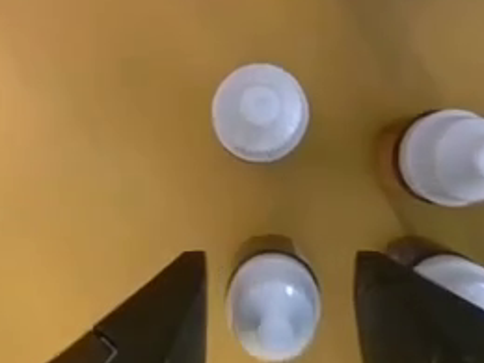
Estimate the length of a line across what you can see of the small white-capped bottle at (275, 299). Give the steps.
Real size ≈ 1.7 cm
Edges: (228, 299), (319, 299)
Apparent size = 319 − 228 = 91 px
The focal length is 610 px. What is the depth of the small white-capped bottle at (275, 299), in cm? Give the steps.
Depth = focal length × real size / apparent size = 610 × 1.7 / 91 = 11.4 cm
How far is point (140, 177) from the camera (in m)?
0.145
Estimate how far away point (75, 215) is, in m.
0.146
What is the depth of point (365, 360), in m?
0.110
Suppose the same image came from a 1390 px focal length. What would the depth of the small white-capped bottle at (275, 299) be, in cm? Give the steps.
Depth = focal length × real size / apparent size = 1390 × 1.7 / 91 = 26.0 cm
